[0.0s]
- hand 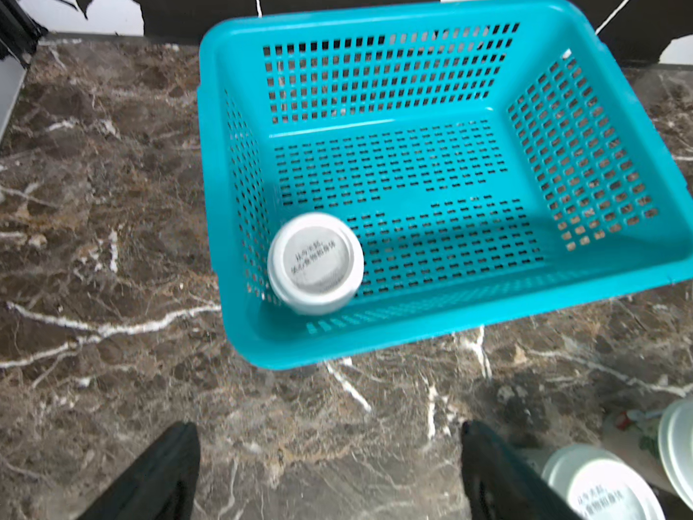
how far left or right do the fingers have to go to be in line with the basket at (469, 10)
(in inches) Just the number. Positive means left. -5.0
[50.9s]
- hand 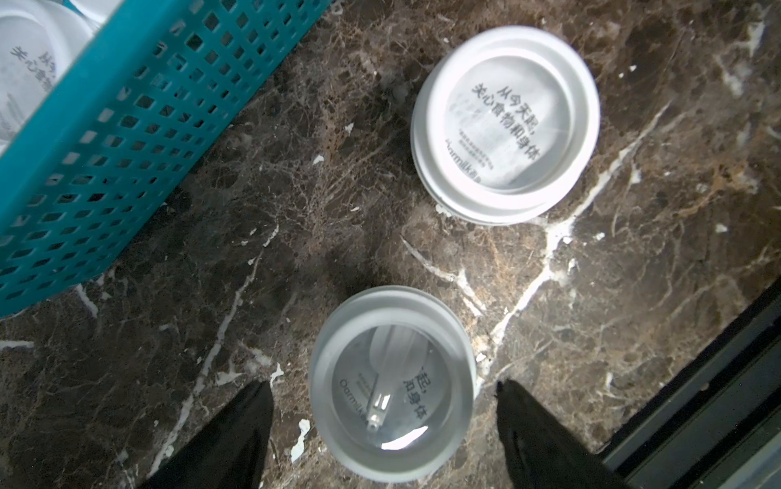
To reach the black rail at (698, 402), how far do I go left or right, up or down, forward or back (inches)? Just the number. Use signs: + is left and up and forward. -7.9, -3.1, +1.9
